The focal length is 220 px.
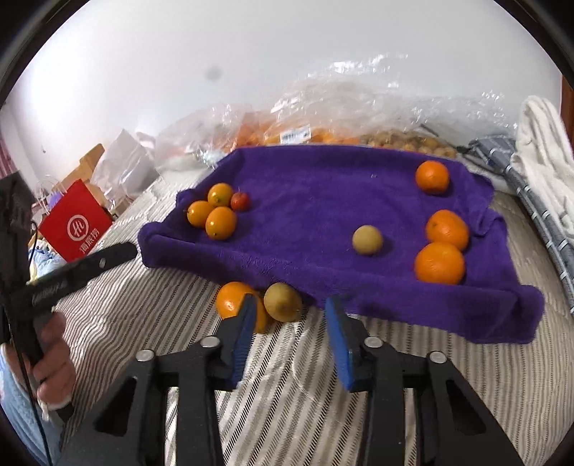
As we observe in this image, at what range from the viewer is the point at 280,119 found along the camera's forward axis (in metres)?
0.344

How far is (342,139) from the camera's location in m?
0.309

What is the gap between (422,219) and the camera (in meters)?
0.194

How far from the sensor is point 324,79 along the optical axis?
0.312m

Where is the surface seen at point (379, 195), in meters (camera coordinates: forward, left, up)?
(0.233, -0.099, 0.055)

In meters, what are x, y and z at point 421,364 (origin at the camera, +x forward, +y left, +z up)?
(0.066, -0.051, -0.047)

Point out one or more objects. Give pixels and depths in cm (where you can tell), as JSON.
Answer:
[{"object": "orange fruit", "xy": [233, 300], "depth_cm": 14.3}, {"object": "pale yellow-green fruit", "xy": [367, 240], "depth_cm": 16.6}, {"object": "purple towel", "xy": [309, 200], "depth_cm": 24.5}, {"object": "striped quilt", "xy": [144, 315], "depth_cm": 17.4}, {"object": "red paper bag", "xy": [75, 224]}]

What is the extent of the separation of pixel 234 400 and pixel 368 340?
0.102m

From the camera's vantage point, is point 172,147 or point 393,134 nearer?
point 393,134

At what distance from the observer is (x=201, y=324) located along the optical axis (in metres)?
0.163

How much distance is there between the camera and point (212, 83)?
0.380 meters

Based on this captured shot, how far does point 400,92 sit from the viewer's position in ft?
0.855

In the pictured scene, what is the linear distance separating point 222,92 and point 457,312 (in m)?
0.547

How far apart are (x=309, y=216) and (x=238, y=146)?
0.213 meters

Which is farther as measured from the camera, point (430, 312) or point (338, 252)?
point (338, 252)

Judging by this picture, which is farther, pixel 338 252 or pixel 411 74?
pixel 411 74

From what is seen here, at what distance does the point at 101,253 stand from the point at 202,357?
0.474 feet

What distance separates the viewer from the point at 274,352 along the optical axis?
0.457 ft
